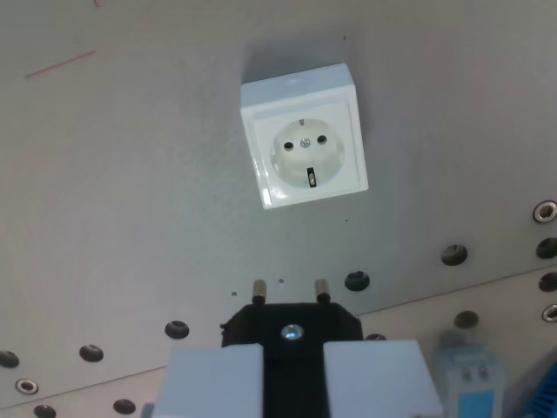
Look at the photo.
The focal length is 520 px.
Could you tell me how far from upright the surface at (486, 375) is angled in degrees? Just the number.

59

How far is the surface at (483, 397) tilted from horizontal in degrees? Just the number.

5

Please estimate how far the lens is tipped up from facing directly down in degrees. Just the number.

27

